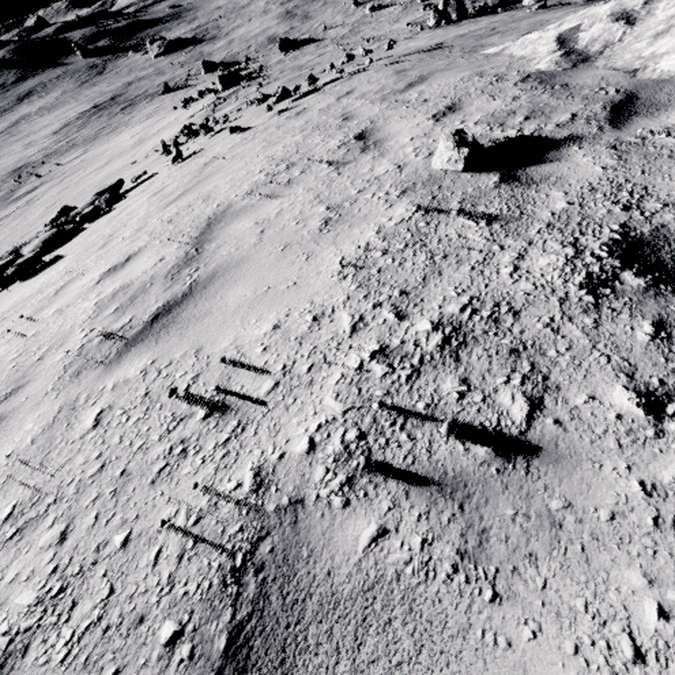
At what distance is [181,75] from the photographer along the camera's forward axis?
52.2 metres

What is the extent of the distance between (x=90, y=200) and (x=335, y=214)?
1096cm

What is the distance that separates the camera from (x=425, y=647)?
3.82 ft

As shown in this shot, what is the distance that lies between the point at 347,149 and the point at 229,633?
16.0 ft

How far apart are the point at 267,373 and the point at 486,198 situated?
1.92 metres

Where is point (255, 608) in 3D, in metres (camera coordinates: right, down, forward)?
(-0.25, 0.83, 1.41)

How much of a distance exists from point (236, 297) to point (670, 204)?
8.73ft

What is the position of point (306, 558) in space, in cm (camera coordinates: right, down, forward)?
(-10, 71, 146)

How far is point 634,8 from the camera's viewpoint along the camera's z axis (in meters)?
4.85

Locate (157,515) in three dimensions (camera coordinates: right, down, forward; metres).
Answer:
(-0.74, 0.72, 1.86)

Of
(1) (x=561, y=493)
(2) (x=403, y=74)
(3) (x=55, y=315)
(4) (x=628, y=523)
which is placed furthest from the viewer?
(2) (x=403, y=74)

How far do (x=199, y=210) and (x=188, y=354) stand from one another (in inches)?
125

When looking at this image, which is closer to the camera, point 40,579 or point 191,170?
point 40,579

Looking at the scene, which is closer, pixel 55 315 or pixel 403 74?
pixel 55 315

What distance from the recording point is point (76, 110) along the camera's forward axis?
181 ft

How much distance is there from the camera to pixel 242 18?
7284cm

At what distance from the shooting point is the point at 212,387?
218 centimetres

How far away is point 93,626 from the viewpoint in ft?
5.24

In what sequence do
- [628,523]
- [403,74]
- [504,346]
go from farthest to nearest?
[403,74] > [504,346] > [628,523]

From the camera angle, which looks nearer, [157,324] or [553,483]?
[553,483]

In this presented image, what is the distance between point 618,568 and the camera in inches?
45.5

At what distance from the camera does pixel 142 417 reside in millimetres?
2437

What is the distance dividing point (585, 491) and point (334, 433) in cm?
90
